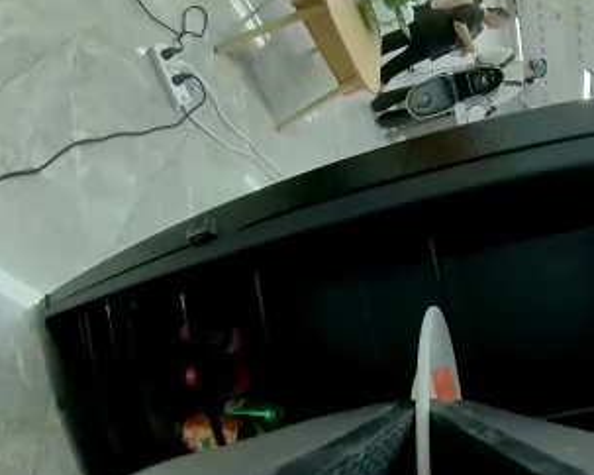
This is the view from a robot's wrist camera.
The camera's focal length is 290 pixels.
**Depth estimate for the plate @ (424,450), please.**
Approximately 8.2 cm.

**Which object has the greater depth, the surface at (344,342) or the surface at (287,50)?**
The surface at (287,50).

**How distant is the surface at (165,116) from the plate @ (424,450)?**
Approximately 94.9 cm.

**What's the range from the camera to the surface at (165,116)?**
Approximately 83.7 cm.

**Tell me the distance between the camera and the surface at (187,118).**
Approximately 89.7 cm.

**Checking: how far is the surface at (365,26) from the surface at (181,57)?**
Approximately 75.6 cm.

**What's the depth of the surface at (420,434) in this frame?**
Approximately 8.3 cm.

